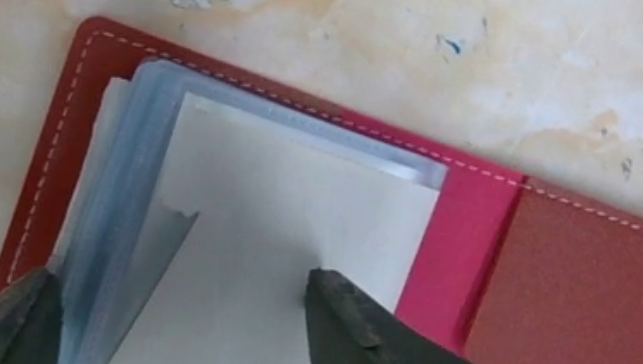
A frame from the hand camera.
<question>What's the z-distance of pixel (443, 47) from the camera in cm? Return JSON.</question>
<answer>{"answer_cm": 17.0}</answer>
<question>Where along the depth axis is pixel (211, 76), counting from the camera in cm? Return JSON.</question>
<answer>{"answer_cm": 15.2}</answer>
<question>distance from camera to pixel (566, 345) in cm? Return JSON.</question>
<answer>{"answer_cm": 18.9}</answer>
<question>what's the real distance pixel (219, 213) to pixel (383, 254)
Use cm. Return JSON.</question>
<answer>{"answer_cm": 3.6}</answer>
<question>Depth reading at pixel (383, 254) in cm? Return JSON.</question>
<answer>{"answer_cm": 15.8}</answer>
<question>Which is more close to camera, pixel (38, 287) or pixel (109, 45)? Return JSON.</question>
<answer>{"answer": "pixel (38, 287)"}</answer>
